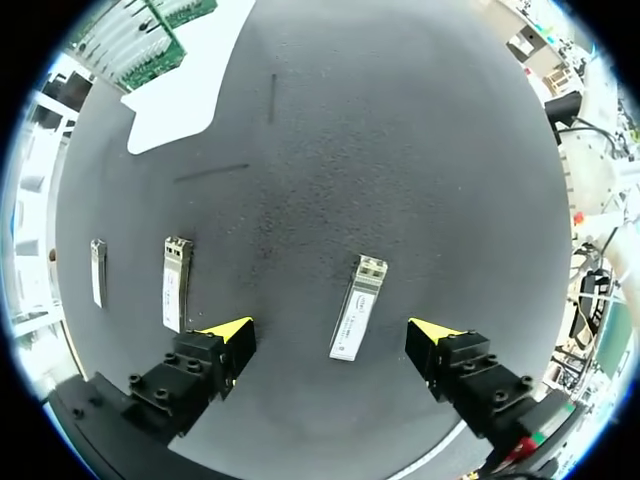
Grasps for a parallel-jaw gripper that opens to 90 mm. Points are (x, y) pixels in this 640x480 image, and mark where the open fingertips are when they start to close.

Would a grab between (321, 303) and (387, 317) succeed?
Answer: Yes

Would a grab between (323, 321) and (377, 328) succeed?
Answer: Yes

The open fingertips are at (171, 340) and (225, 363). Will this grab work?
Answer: No

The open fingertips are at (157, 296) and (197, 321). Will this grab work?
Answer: Yes

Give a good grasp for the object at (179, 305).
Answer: [[156, 277], [200, 295]]

